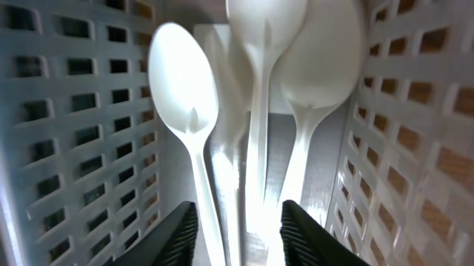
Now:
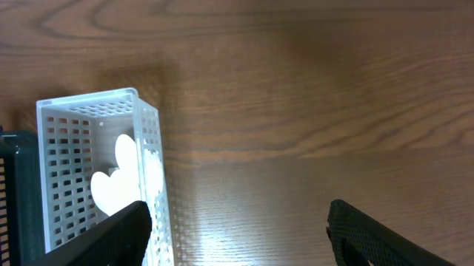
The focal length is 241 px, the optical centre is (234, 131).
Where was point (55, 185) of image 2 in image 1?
[26, 19]
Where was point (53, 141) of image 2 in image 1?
out of view
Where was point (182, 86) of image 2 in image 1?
out of view
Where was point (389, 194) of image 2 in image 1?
out of view
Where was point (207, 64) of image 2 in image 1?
out of view
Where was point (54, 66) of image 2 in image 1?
out of view
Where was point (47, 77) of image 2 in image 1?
out of view
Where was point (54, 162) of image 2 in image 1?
out of view
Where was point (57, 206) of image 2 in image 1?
[40, 105]
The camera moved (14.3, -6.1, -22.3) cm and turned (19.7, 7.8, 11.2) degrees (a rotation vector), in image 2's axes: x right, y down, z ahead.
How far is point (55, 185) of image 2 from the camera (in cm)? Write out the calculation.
In image 1: (26, 19)
Lens distortion: small
Without the rotation = (26, 19) rotated by (-19.7, -7.8, -11.2) degrees = (-32, 147)
Shift in x = -32 - 55 = -87 px
Pixels from centre = -32 - 234 = -266 px
Depth = (focal length * move right - pixels from centre * move ahead) / shift = (241 * 14.3 - (-266) * (-22.3)) / (-87) = (3446.3 - 5931.8) / (-87) = -2485.5 / (-87) = 28.6 cm
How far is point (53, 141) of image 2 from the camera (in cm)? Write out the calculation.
In image 1: out of view, so can't triangulate
Estimated depth ~ 29.5 cm
